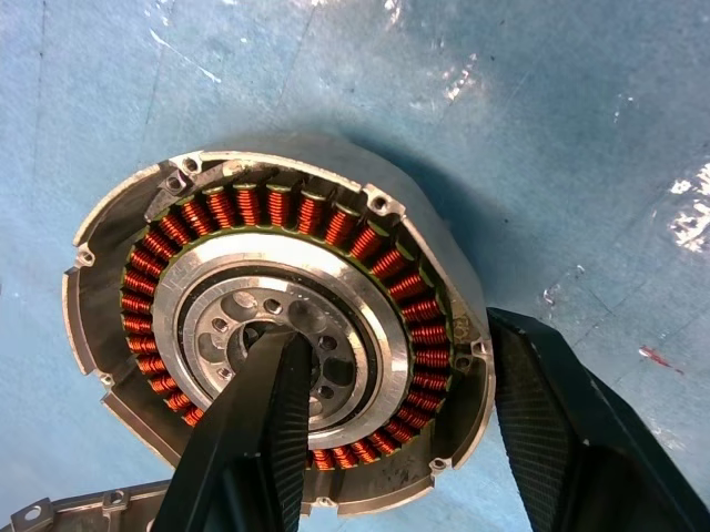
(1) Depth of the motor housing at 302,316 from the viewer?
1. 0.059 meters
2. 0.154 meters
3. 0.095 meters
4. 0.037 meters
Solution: 3
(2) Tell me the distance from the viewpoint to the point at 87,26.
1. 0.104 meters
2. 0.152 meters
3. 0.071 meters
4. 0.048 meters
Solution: 1
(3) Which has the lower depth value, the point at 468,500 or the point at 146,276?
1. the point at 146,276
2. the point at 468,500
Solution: 1
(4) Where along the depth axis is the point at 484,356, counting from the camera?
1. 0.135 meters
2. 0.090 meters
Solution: 2
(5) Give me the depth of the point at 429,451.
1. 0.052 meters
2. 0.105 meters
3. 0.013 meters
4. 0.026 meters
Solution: 2
